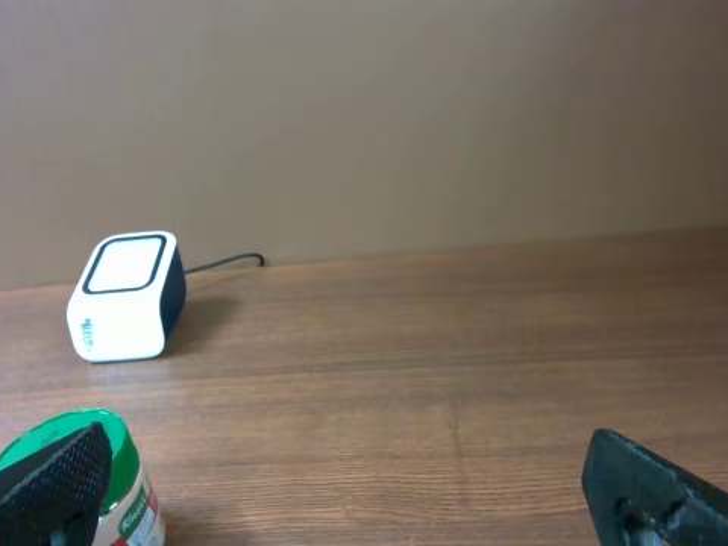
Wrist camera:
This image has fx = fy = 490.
Prompt: position of the boxy white scanner wrt camera, x right, y down, z forward, units cm?
Response: [-20.4, 2.5, 45.6]

Prompt: Estimate where the jar is relative to the camera in 3D, returning x, y, z in cm with axes x right, y down, z forward.
Response: [-11.0, 12.6, 24.9]

